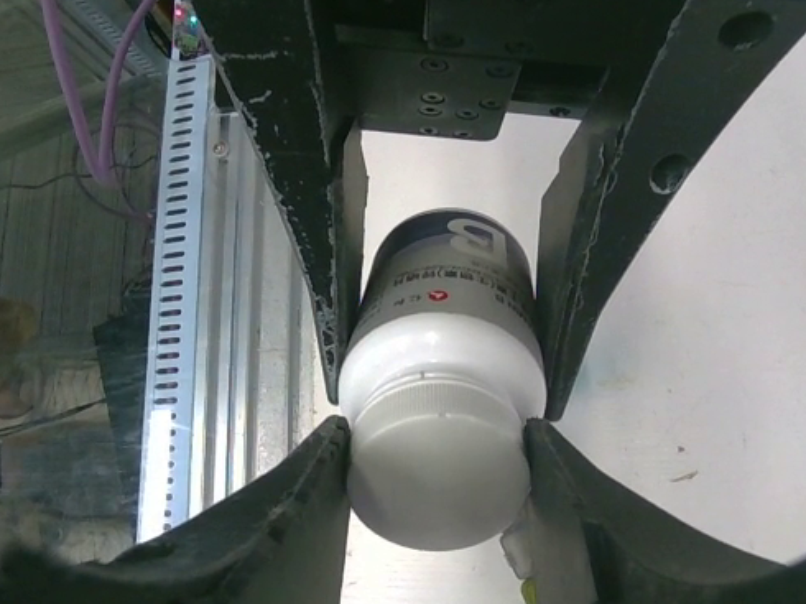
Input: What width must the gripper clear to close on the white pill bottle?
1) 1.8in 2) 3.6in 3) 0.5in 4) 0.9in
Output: 1) 1.8in
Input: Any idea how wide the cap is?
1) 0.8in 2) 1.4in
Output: 2) 1.4in
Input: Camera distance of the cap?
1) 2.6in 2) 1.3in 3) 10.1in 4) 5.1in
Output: 4) 5.1in
